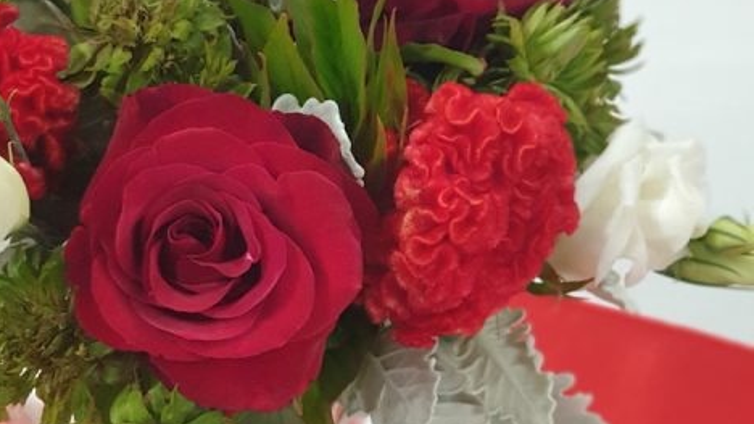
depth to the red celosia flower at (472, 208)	51 centimeters
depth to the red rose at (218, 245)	50 centimeters
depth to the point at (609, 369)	72 centimeters
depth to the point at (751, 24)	90 centimeters
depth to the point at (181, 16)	54 centimeters
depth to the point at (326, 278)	51 centimeters
